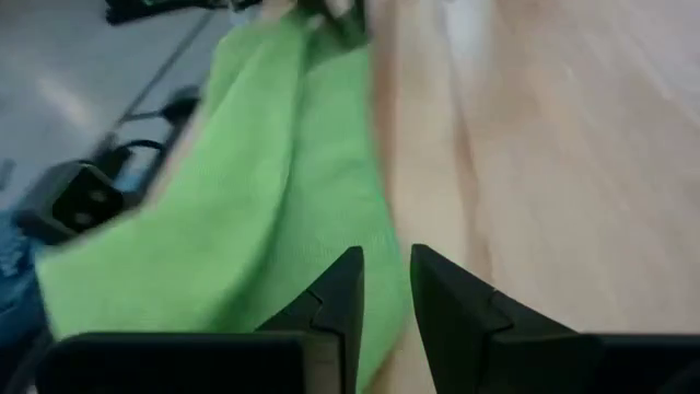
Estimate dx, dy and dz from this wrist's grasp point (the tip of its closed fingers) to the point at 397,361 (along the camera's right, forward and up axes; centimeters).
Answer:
(0.9, 4.0, -5.0)

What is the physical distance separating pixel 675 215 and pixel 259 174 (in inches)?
8.65

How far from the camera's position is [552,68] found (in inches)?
9.77

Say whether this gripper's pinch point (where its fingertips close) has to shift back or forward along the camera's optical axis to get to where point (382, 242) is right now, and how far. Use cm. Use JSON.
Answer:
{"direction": "forward", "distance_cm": 7.8}

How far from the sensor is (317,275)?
0.607 ft

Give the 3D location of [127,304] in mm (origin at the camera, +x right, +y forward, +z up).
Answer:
(-103, 161, -49)

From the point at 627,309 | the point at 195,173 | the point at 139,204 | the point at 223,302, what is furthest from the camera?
the point at 139,204

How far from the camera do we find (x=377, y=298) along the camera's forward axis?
167mm

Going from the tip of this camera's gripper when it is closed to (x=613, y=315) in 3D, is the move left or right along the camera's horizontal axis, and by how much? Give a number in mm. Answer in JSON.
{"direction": "right", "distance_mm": 95}

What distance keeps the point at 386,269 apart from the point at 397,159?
7.9 cm

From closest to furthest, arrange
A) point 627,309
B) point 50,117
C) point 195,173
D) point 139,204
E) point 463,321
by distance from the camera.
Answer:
point 463,321
point 627,309
point 195,173
point 139,204
point 50,117

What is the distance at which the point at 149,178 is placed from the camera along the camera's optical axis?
0.273 meters

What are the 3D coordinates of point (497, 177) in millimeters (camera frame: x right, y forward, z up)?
(82, 198, 12)

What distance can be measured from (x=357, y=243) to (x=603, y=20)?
0.264 m

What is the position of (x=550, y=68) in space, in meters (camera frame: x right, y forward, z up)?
(0.141, 0.249, 0.092)

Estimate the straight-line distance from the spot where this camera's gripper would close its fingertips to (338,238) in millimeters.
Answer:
89

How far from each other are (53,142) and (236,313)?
237.1 cm

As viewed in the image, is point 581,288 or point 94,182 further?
point 94,182

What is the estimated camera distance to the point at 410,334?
155mm

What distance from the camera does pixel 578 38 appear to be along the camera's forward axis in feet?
0.865

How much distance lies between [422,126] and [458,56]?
88mm

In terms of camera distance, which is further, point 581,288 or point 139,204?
point 139,204

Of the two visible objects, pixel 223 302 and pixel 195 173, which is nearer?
pixel 223 302

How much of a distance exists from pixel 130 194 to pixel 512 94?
27.7 centimetres

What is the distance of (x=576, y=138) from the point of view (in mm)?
203

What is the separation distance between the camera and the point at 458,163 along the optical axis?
0.211 meters

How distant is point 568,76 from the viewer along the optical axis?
0.240m
